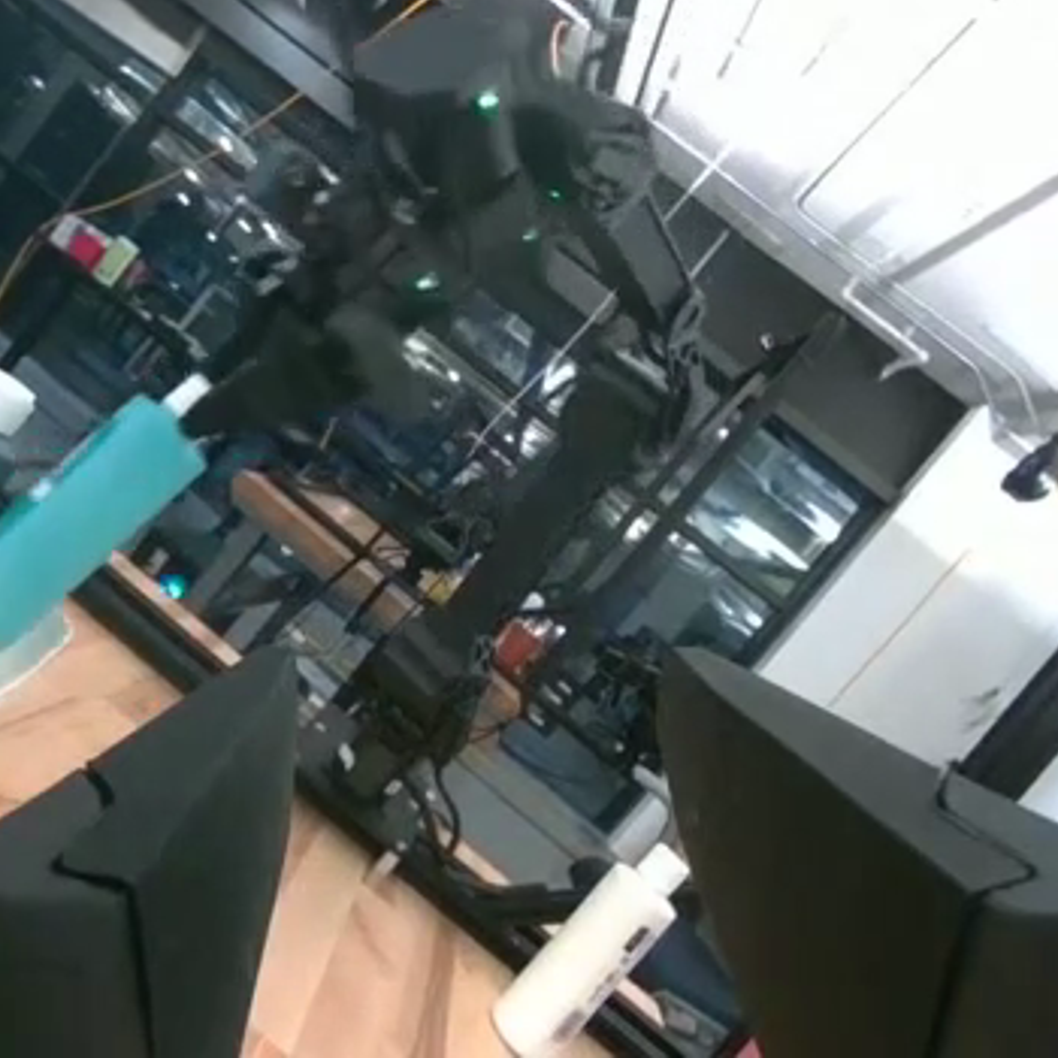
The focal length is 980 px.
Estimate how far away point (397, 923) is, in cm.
68.2
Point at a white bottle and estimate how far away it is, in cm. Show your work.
Pixel: (587, 962)
Endpoints: (562, 924), (624, 978)
Span in pixels = sqrt((624 - 562)^2 + (978 - 924)^2) = 82 px
Actual span: about 5.3 cm
Depth = focal length * actual span / span in pixels = 980 * 5.3 / 82 = 63.3 cm
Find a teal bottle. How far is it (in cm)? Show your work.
Pixel: (137, 464)
Endpoints: (55, 473), (120, 545)
Span in pixels = sqrt((120 - 55)^2 + (545 - 473)^2) = 97 px
Actual span: about 4.5 cm
Depth = focal length * actual span / span in pixels = 980 * 4.5 / 97 = 45.5 cm
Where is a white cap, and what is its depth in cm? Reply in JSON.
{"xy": [1, 403], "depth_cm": 47.1}
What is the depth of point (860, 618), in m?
4.457
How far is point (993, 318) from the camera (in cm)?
409.0
